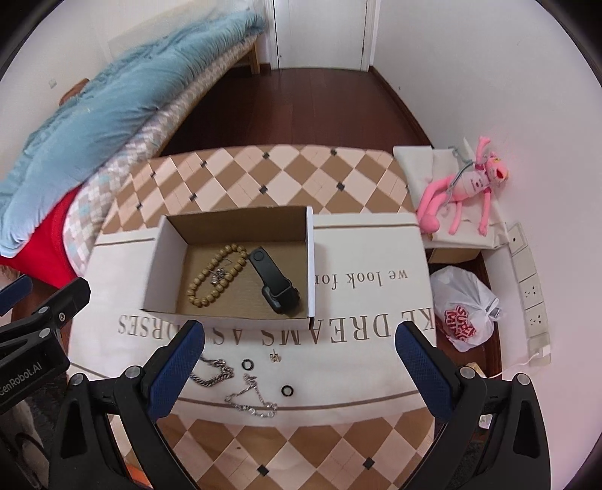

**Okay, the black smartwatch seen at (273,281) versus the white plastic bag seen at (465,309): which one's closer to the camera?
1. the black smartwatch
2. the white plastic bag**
1

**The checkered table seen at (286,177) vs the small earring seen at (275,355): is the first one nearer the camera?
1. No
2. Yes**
1

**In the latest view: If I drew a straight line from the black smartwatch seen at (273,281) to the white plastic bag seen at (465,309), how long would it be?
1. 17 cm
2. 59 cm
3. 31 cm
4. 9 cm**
2

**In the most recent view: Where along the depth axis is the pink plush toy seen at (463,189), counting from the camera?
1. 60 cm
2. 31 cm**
1

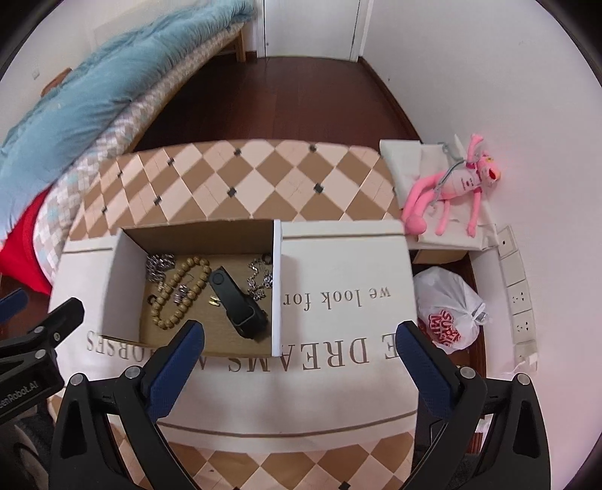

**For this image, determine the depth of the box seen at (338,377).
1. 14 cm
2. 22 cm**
2

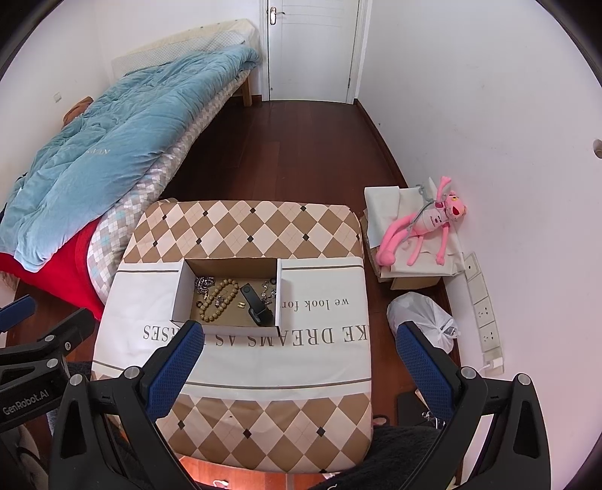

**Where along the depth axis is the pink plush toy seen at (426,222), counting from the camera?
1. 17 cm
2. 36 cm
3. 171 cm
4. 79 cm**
4

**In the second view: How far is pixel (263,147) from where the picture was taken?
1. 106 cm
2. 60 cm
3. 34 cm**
3

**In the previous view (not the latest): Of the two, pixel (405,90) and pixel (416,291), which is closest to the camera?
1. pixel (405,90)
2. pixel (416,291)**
2

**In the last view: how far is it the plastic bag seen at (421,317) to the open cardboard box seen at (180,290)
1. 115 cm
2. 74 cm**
2

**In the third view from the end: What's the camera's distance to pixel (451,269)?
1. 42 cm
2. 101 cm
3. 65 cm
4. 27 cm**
3

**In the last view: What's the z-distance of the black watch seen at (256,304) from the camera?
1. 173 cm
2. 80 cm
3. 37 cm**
3

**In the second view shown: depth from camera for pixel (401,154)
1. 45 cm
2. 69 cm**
2

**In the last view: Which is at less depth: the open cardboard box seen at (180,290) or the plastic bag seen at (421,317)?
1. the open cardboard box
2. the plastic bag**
1

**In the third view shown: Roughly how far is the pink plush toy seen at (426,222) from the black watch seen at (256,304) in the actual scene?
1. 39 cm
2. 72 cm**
2

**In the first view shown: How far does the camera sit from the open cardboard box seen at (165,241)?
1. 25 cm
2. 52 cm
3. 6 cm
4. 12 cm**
1

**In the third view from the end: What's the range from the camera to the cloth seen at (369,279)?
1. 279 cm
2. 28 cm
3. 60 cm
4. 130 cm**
2

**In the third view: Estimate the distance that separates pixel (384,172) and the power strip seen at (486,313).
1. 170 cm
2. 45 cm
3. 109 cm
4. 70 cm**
3

